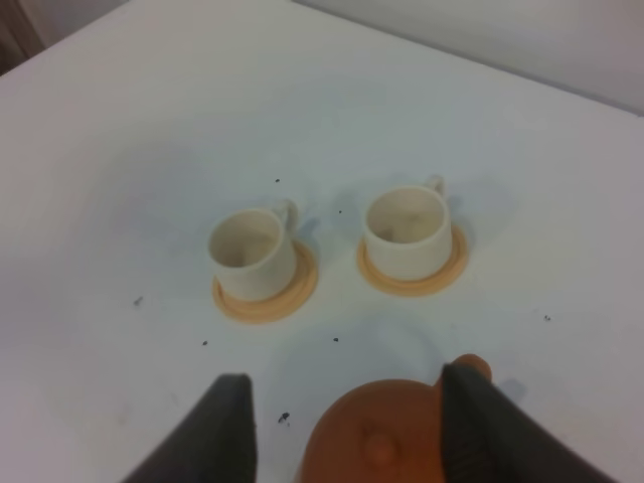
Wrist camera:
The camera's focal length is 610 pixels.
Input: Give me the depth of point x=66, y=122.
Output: Depth: 63.9 cm.
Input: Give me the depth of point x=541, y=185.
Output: Depth: 43.3 cm.
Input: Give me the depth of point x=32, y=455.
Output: Depth: 38.1 cm.
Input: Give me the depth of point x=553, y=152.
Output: Depth: 45.6 cm.
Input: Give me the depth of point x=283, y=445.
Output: Depth: 34.7 cm.
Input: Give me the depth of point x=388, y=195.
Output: Depth: 41.3 cm.
